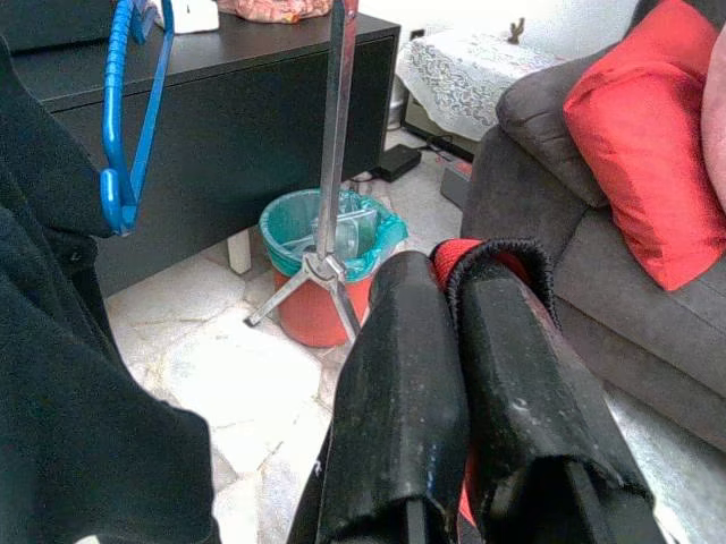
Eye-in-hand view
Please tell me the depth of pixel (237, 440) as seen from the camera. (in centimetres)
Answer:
78.5 cm
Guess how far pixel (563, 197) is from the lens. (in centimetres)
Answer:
78.5 cm
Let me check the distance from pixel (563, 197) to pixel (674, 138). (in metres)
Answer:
0.181 m
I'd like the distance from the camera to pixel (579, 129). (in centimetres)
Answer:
67.1 cm
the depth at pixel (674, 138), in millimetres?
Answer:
644 mm
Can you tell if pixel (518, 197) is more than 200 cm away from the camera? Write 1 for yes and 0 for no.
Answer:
0
